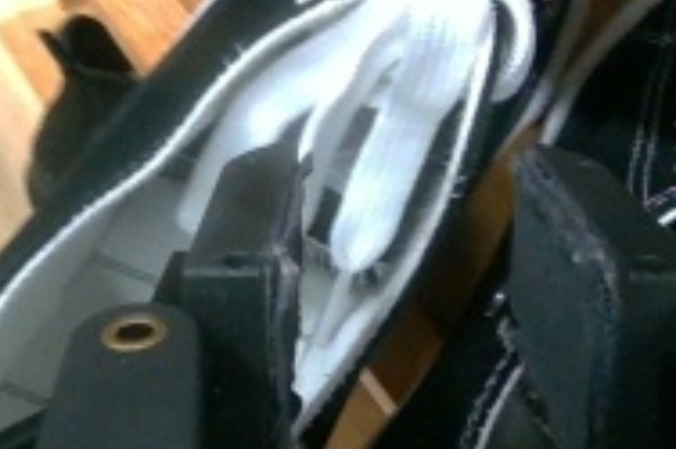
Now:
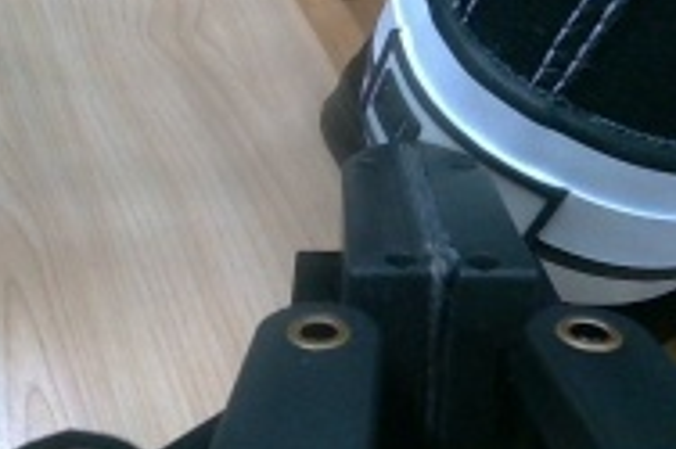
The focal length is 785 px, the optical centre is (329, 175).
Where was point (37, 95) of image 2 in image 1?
out of view
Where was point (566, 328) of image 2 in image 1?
on the gripper
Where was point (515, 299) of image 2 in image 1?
on the gripper
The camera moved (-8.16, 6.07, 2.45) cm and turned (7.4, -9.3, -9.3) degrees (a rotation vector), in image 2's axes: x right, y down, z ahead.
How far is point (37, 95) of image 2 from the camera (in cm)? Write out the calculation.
In image 1: out of view, so can't triangulate
Depth ≈ 38.7 cm
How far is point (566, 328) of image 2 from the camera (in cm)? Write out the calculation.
In image 1: it moves with the camera, so can't triangulate
Depth ≈ 7.5 cm
